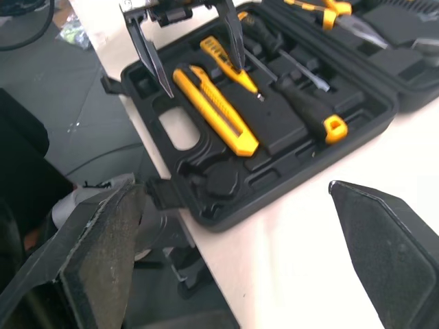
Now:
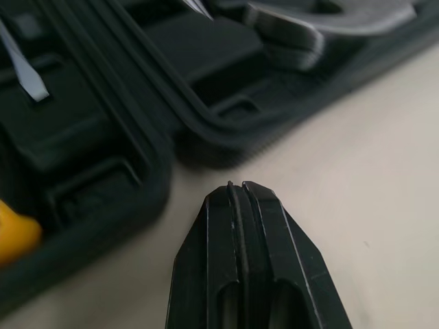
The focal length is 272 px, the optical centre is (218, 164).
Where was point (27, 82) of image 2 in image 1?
[322, 85]
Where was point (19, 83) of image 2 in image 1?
[319, 85]
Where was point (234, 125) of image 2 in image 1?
[422, 88]
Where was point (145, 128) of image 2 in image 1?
[382, 94]
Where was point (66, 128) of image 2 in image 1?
[344, 99]
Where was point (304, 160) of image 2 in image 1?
out of view
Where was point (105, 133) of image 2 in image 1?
[361, 99]
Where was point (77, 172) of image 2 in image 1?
[350, 115]
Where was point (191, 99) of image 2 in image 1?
[399, 81]
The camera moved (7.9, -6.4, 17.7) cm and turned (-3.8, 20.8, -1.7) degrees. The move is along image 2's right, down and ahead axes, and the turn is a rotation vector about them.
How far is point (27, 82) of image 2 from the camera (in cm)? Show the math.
Match in image 1: (322, 85)
Lens distortion: small
Without the rotation = (322, 85) rotated by (3.8, -20.8, 1.7) degrees = (222, 73)
Disparity in x = 222 − 27 = 195 px
Pixels from centre = 222 − 218 = 4 px
Depth = (focal length × move right − pixels from centre × move ahead) ÷ disparity = (272 × 7.9 − 4 × 17.7) ÷ 195 = (2148.8 − 70.8) ÷ 195 = 2078 ÷ 195 = 10.7 cm
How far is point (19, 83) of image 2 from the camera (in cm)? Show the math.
Match in image 1: (319, 85)
Lens distortion: small
Without the rotation = (319, 85) rotated by (3.8, -20.8, 1.7) degrees = (219, 72)
Disparity in x = 219 − 19 = 200 px
Pixels from centre = 219 − 218 = 1 px
Depth = (focal length × move right − pixels from centre × move ahead) ÷ disparity = (272 × 7.9 − 1 × 17.7) ÷ 200 = (2148.8 − 17.7) ÷ 200 = 2131.1 ÷ 200 = 10.7 cm
